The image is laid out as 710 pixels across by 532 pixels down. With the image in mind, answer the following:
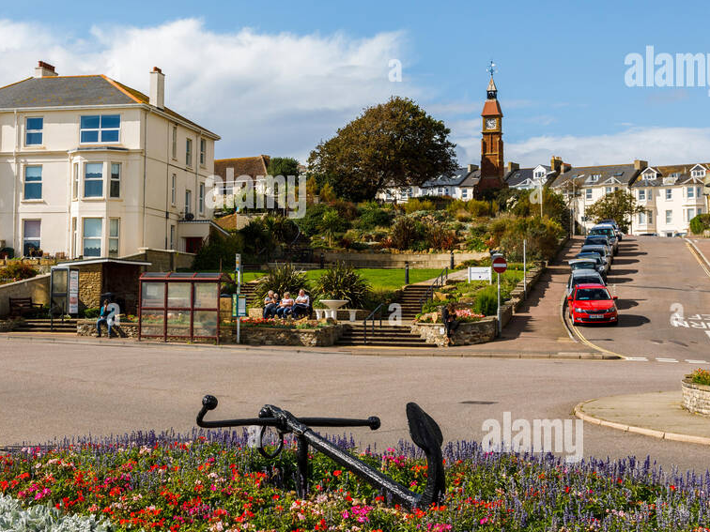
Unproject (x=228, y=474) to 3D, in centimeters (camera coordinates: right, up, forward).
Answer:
(-105, -173, 692)

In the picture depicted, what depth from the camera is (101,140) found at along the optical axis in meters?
42.2

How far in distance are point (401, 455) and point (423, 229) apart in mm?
46344

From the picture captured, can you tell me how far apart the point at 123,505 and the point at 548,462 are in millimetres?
3908

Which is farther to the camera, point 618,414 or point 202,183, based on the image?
point 202,183

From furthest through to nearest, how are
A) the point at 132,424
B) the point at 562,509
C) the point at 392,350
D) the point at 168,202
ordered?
1. the point at 168,202
2. the point at 392,350
3. the point at 132,424
4. the point at 562,509

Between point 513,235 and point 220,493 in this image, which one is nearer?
point 220,493

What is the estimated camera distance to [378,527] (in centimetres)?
558

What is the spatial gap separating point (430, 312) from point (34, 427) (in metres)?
20.0

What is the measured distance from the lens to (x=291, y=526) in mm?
5583

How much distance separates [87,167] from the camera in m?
41.3

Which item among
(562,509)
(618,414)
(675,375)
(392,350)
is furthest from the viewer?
(392,350)

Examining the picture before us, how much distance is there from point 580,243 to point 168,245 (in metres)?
33.8

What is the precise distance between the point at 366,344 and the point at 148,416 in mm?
16717

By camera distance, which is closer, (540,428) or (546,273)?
(540,428)

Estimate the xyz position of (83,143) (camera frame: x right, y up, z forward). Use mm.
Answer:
(-14245, 6456, 42375)

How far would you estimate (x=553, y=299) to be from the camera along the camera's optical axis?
39.1 metres

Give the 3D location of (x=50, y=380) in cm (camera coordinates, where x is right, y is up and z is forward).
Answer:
(-662, -250, 1764)

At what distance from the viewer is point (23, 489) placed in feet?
20.8

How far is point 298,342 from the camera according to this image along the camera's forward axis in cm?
2906

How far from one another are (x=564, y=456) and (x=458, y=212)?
61.6 meters

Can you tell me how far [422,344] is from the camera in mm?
29371

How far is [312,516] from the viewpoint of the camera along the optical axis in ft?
18.7
